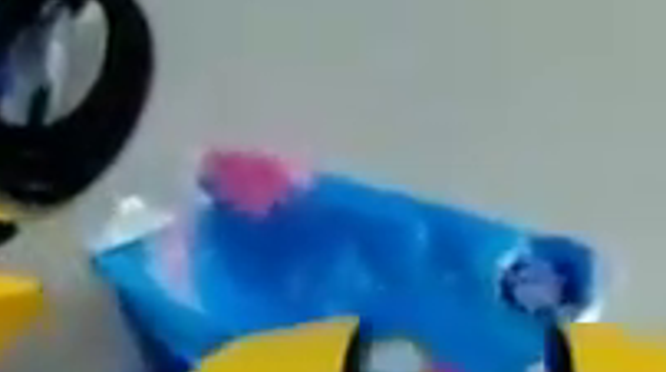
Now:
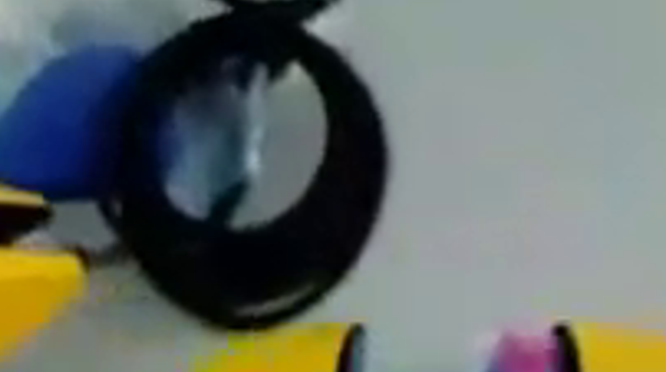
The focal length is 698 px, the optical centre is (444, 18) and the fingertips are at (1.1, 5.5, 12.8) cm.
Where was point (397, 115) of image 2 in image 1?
[167, 34]
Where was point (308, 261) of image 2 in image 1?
[84, 153]
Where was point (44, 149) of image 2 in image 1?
out of view
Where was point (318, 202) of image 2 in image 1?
[100, 99]
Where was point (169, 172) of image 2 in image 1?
[2, 98]
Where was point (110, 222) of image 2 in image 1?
out of view
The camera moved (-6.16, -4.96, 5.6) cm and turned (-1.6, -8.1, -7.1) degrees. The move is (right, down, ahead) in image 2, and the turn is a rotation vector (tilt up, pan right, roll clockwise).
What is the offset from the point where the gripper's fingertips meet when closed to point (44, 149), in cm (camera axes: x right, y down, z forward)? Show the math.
Match in image 1: out of view, so can't triangulate
Depth by eye ≈ 26.2 cm
Right of the camera ≈ -17.3 cm
Down from the camera ≈ 5.7 cm
From the fingertips = (right, down, depth) - fingertips = (-17.3, 5.7, 26.2) - (1.1, 5.5, 12.8) = (-18.4, 0.2, 13.4) cm
Would closing now pinch that exact spot? no
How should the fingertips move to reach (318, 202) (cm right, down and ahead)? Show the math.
Match in image 1: (100, 99)
Lens distortion: noticeable, but triangulation still works here
Corrected for the turn = (100, 99) rotated by (1.6, 8.1, 7.1) degrees = (210, 41)
Parallax in y = 41 - 202 = -161 px
Pixels from centre = 41 - 18 = 23 px
Depth = (focal length · move down - pixels from centre · move ahead) / parallax = (698 · (-4.96) - 23 · 5.6) / (-161) = (-3462.08 - 128.8) / (-161) = -3590.88 / (-161) = 22.3 cm
Right of the camera ≈ -4.2 cm
Down from the camera ≈ 6.1 cm
From the fingertips = (right, down, depth) - fingertips = (-4.2, 6.1, 22.3) - (1.1, 5.5, 12.8) = (-5.3, 0.6, 9.5) cm
Would closing now pinch that exact spot? no
